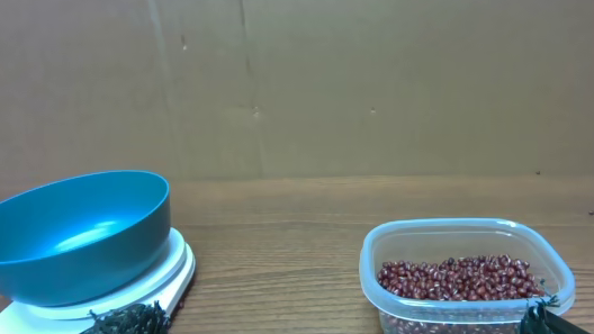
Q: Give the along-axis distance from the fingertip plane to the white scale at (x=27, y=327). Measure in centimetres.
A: ~16.1 cm
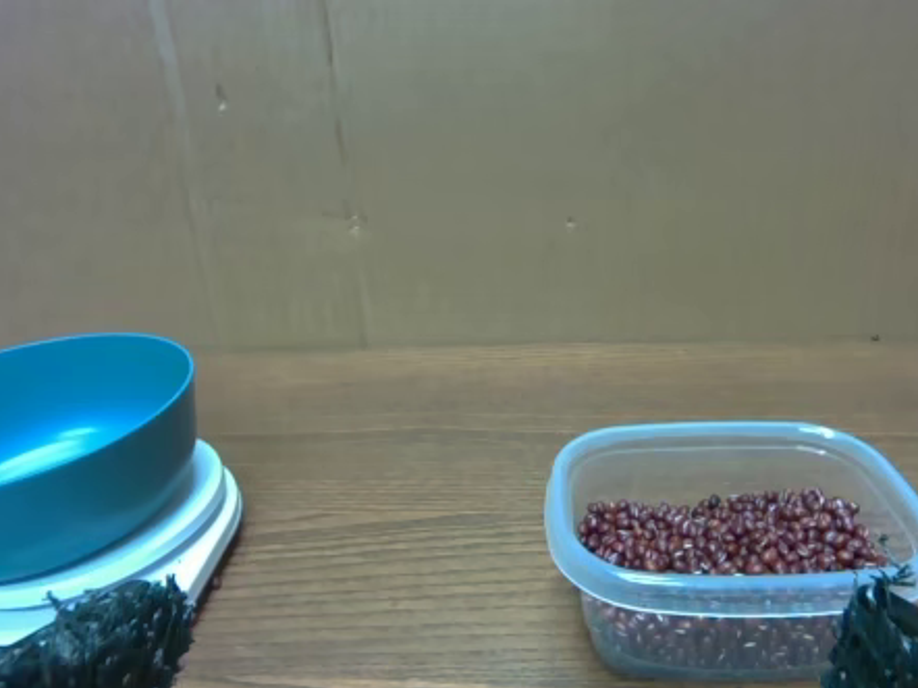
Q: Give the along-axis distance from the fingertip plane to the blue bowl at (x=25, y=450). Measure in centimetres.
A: ~26.8 cm
